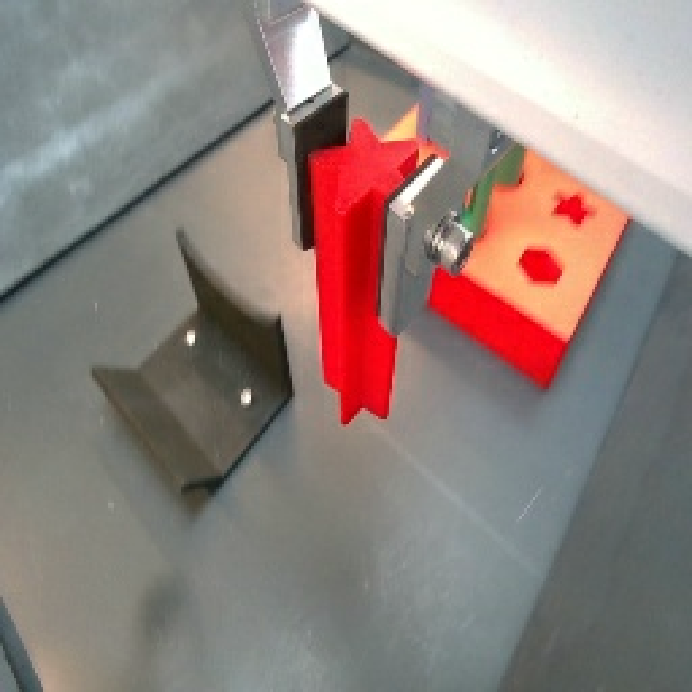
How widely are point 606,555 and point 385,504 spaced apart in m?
0.139

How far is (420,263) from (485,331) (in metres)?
0.267

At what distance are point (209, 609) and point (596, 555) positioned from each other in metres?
0.247

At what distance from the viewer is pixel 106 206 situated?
46.9cm

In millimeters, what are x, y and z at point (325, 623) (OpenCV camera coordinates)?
(-8, 134, 270)

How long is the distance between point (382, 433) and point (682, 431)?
0.200m

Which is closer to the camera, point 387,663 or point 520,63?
point 520,63

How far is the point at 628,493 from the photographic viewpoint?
0.885ft

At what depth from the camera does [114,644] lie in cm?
26.9

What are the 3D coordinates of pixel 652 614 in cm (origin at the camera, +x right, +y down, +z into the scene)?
(16.1, 10.3, 21.4)

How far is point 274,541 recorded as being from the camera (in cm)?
29.6

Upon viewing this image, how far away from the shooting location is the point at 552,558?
0.925 feet

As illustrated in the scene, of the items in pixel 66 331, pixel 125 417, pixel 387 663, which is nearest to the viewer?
pixel 387 663

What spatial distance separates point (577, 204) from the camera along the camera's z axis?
387 mm

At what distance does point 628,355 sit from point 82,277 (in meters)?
0.522

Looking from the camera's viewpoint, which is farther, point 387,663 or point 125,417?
point 125,417

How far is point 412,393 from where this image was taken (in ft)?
1.142

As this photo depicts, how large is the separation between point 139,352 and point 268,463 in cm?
15.4

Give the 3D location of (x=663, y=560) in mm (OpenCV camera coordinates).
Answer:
(177, 88, 228)

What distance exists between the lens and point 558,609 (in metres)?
0.250

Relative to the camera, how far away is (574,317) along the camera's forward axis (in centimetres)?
31.4

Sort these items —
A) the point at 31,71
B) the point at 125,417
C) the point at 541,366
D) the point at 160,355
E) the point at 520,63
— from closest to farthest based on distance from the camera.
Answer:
the point at 520,63 → the point at 125,417 → the point at 541,366 → the point at 160,355 → the point at 31,71
